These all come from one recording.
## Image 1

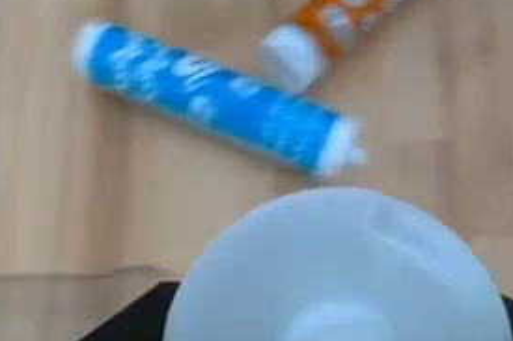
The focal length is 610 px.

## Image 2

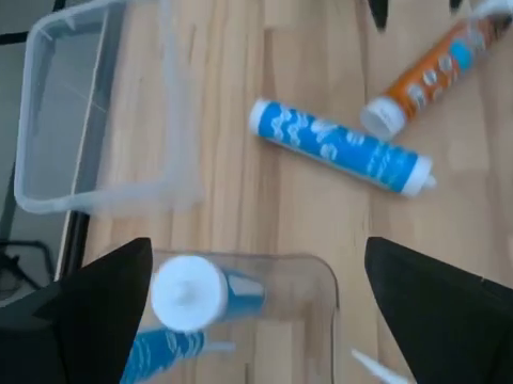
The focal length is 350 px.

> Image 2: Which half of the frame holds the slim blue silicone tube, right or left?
right
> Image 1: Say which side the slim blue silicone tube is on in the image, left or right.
left
